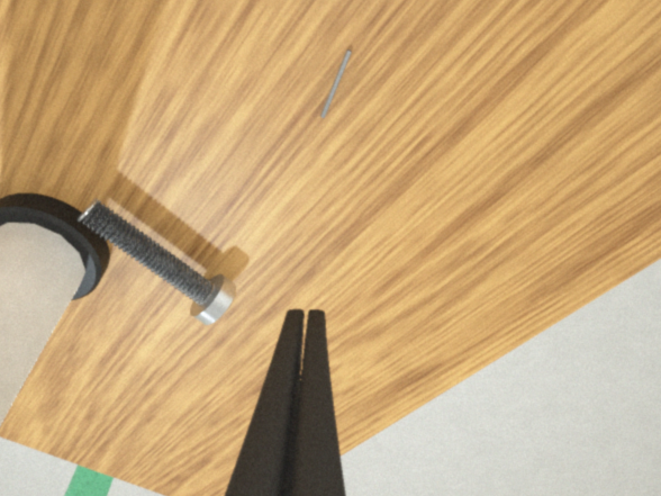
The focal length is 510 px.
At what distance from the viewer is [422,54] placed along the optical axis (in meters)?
0.286

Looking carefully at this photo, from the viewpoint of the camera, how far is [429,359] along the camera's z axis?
17.83 inches

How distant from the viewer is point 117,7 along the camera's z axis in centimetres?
27.5

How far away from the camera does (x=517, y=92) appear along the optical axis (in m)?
0.298

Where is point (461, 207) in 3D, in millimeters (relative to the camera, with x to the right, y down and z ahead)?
(89, -28, 350)

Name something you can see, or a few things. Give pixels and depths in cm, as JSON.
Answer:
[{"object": "bolt", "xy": [163, 263], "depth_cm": 35.8}]

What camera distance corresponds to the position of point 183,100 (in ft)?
1.008

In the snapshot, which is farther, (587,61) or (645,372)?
(645,372)

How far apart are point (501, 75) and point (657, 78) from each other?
87 mm

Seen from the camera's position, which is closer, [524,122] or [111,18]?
[111,18]

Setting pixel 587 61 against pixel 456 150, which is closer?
pixel 587 61

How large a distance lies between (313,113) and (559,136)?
15.1 cm

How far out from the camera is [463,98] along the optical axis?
30.1 cm

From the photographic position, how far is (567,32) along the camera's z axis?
276 mm

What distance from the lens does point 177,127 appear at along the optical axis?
31.9 centimetres

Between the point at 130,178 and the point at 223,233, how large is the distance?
0.239 ft

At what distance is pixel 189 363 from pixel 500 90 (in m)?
0.347

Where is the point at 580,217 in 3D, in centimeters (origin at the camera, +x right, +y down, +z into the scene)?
(17.1, -2.1, 35.2)
